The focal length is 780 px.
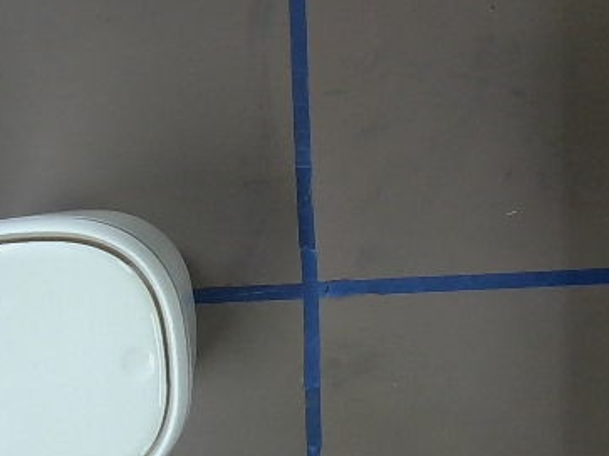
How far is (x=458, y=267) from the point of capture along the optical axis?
0.482 m

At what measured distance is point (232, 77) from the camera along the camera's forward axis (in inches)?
18.20

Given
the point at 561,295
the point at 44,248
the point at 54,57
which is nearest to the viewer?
the point at 44,248

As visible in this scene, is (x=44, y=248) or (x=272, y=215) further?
(x=272, y=215)

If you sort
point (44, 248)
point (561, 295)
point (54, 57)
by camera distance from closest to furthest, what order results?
point (44, 248) → point (54, 57) → point (561, 295)

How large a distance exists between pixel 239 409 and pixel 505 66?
264 millimetres

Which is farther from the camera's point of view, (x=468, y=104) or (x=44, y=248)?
(x=468, y=104)

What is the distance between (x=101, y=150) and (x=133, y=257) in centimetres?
14.4

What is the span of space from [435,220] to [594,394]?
152 millimetres

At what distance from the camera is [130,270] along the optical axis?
336mm

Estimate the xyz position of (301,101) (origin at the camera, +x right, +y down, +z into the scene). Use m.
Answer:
(-0.002, -0.075, 0.466)

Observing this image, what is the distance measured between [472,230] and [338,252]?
0.083 meters

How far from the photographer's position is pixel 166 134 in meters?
0.462

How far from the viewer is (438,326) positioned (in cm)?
48.5

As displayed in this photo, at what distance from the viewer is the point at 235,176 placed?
46.8 cm

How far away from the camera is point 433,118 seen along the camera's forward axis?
47.3 cm

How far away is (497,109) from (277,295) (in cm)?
17.2

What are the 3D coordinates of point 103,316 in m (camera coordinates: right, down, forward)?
(-0.089, 0.039, 0.336)

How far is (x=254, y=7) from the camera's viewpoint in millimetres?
459

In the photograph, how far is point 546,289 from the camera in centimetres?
48.7

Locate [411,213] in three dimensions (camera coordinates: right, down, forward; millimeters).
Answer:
(65, -8, 477)

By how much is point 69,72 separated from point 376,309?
0.764 ft
